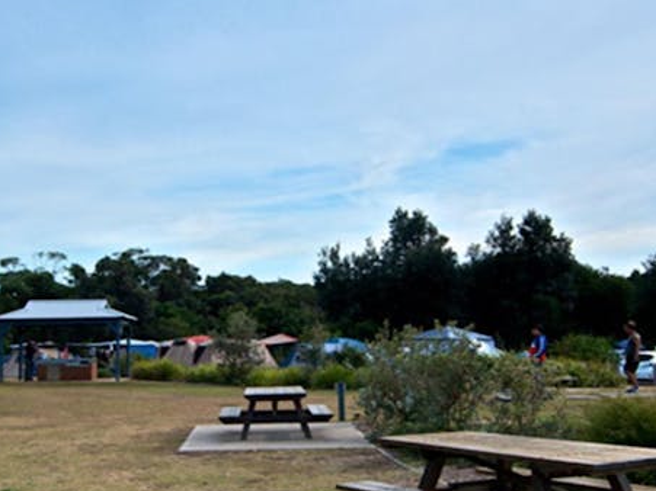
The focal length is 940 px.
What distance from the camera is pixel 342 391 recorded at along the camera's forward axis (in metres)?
16.5

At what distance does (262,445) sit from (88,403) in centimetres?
1083

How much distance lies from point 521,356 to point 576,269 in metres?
49.6

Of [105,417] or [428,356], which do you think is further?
[105,417]

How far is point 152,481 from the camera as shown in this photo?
9193 mm

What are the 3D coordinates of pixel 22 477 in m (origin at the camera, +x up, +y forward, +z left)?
(-2.42, 9.66, 3.19)

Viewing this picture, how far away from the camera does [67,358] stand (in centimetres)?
4363

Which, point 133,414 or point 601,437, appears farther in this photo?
point 133,414

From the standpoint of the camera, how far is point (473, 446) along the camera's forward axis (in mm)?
6025

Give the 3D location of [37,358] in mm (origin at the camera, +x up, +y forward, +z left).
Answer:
(-5104, 42133, 13170)

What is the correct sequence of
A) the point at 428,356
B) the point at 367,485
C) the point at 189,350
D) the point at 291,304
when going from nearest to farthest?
1. the point at 367,485
2. the point at 428,356
3. the point at 189,350
4. the point at 291,304

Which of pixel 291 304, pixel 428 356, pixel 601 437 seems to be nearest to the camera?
pixel 601 437

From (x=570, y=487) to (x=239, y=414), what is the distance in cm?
674

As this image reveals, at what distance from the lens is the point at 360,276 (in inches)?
2177

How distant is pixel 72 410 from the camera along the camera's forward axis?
1944 cm

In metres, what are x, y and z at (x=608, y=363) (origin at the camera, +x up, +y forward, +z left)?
(-3.63, 28.94, -8.55)

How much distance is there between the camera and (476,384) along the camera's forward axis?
459 inches

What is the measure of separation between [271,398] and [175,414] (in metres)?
5.34

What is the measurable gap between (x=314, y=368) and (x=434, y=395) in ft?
59.6

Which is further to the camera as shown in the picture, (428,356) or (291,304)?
(291,304)

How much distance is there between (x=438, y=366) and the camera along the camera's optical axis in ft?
38.9

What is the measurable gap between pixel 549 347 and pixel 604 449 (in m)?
30.5

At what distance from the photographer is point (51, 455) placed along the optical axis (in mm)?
11477
